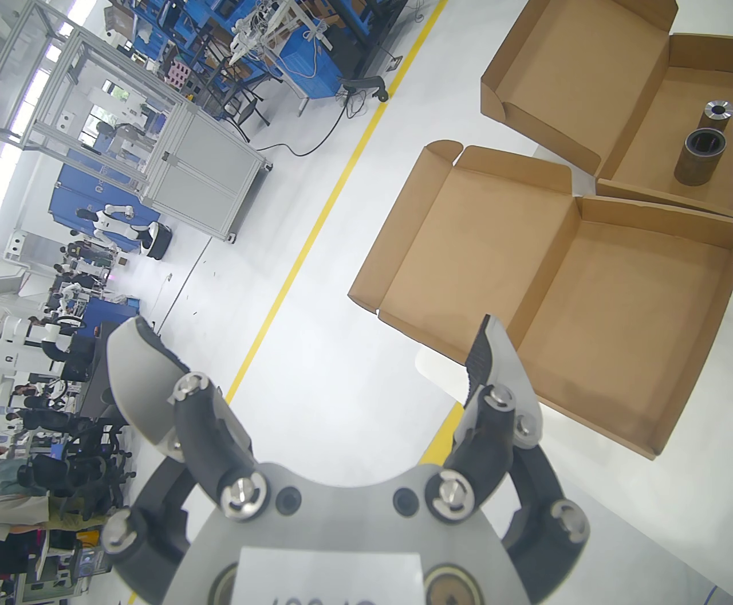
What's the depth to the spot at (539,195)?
~43.0 cm
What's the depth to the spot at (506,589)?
~4.9 cm
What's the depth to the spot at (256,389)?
~202.1 cm
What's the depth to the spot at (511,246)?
~43.4 cm
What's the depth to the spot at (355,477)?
~131.6 cm
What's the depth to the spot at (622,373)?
~36.6 cm
